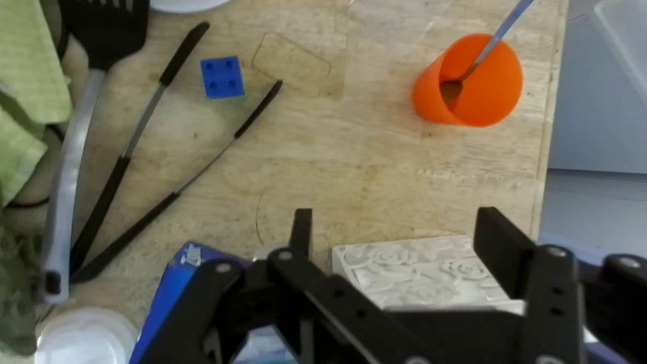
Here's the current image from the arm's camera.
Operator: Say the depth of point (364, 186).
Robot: 38.1 cm
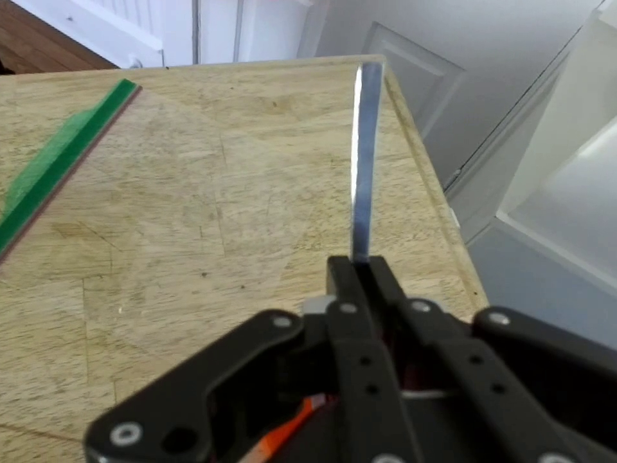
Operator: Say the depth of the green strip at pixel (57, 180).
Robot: 29.3 cm
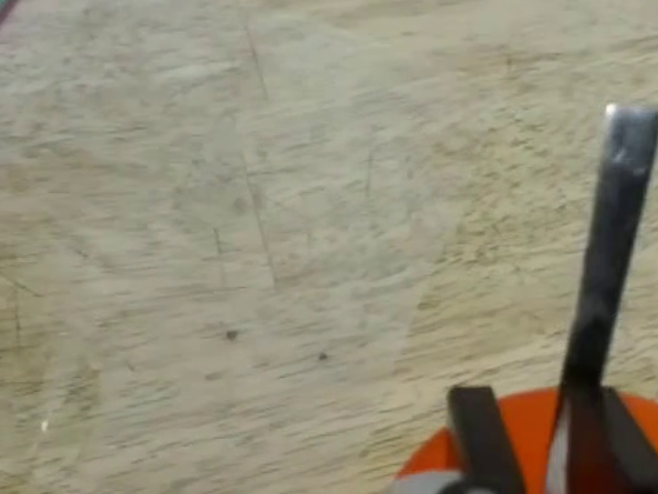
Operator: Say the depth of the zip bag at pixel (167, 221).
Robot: 28.6 cm
